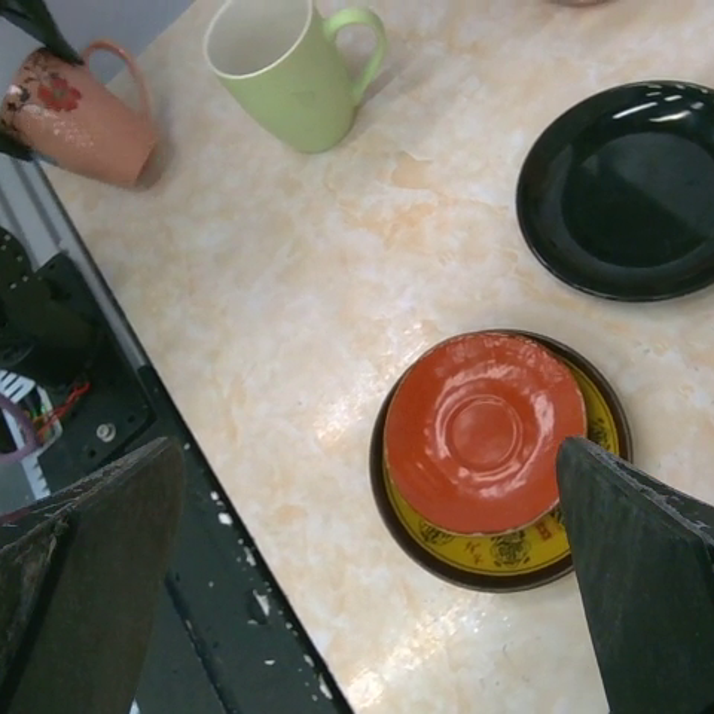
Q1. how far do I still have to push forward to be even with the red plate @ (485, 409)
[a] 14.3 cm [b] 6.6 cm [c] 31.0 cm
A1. a

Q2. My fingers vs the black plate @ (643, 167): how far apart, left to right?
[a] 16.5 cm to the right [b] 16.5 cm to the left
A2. a

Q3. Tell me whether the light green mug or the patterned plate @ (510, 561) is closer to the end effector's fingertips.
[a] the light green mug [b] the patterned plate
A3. b

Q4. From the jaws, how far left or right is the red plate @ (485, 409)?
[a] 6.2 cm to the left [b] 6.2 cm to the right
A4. b

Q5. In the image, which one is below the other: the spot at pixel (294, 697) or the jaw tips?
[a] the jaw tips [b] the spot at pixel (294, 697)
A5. b

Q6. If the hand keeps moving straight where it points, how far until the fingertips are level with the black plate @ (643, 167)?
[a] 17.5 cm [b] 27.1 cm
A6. b

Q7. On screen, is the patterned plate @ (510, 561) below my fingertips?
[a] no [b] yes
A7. b

